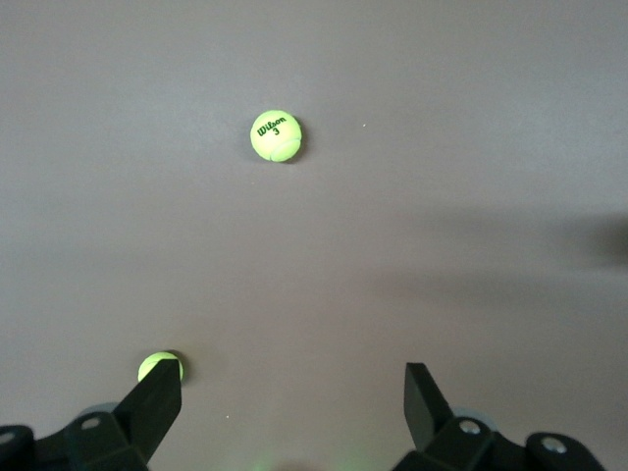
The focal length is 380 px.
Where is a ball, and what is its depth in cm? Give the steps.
Pixel: (276, 131)
Endpoints: (258, 117), (294, 154)
Size in the image = √((294 - 258)² + (154 - 117)²) = 52 px
True size ≈ 6.8 cm
Depth = focal length × true size / size in the image = 380 × 6.8 / 52 = 49.7 cm
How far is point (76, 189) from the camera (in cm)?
60.1
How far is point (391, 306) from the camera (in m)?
0.591
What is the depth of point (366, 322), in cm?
59.9
